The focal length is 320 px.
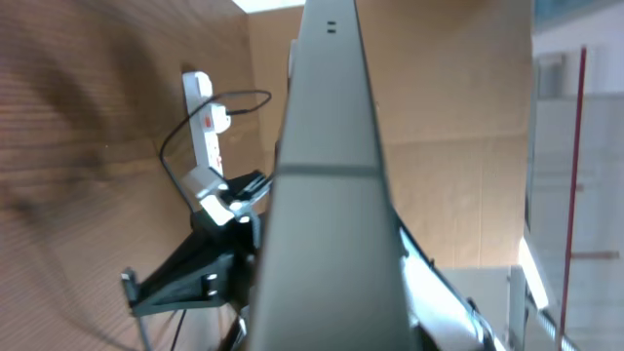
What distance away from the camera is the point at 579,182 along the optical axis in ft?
9.490

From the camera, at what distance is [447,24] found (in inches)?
33.20

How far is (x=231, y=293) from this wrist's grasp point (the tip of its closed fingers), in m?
0.218

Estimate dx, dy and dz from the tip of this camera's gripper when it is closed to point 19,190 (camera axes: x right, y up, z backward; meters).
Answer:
(-0.244, 0.021, -0.164)

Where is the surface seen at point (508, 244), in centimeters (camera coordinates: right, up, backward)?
(58.0, -20.5, -94.3)

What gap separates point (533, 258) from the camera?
3.097 metres

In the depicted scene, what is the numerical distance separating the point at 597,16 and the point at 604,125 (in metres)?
1.257

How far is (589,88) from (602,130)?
421mm

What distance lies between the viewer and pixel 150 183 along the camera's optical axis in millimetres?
435

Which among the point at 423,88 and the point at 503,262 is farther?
the point at 503,262

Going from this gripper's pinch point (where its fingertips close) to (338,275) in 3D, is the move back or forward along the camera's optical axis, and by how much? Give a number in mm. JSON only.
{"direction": "back", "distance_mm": 51}

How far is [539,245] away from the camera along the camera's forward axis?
306.7 centimetres

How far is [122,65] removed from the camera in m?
0.391

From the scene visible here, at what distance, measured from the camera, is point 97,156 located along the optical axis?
34.3cm

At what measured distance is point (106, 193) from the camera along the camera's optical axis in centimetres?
35.4

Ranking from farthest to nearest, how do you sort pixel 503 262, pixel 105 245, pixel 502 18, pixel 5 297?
pixel 503 262
pixel 502 18
pixel 105 245
pixel 5 297

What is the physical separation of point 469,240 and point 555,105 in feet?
8.568

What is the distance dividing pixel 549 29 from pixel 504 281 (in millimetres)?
2564

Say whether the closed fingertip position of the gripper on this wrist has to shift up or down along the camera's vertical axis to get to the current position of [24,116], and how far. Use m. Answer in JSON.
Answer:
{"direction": "up", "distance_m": 0.084}

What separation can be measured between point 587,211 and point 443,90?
3061mm

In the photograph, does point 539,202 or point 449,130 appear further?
point 539,202

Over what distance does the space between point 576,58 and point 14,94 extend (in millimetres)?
3551

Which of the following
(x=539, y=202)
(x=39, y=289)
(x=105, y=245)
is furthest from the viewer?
(x=539, y=202)

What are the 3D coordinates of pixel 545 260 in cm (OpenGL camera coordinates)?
(227.1, -83.7, -308.9)

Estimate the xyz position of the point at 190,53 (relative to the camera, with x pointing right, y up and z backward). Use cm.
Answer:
(-22.4, 22.2, -56.9)

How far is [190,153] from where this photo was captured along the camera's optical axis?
0.546 meters

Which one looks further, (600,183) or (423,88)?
(600,183)
